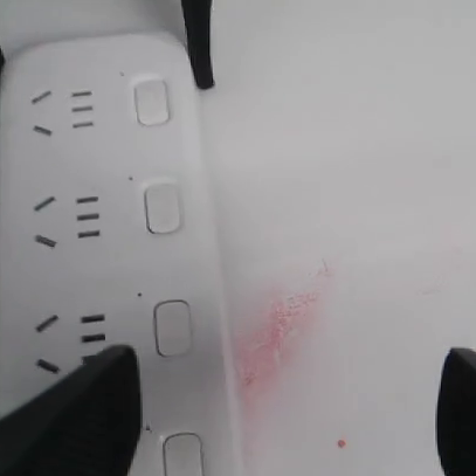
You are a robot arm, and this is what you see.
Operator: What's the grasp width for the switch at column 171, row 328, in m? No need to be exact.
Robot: 0.01m
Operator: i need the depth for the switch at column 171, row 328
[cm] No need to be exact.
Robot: 19cm
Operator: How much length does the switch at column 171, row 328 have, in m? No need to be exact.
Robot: 0.02m
